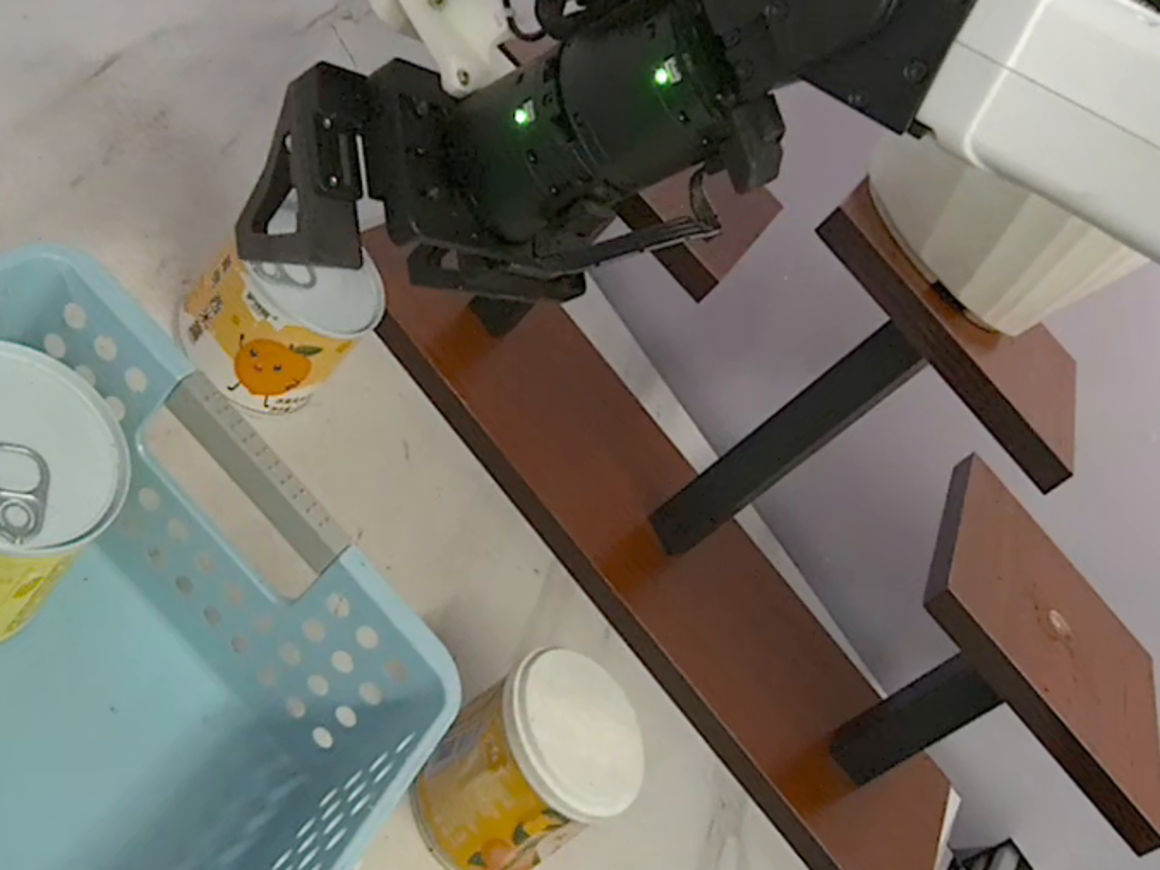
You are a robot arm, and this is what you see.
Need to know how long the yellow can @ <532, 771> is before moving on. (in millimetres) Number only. 95
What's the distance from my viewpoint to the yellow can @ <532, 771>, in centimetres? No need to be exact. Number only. 43
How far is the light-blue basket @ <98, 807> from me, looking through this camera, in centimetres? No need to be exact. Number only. 38
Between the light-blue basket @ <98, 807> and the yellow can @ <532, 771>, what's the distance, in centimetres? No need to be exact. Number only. 15
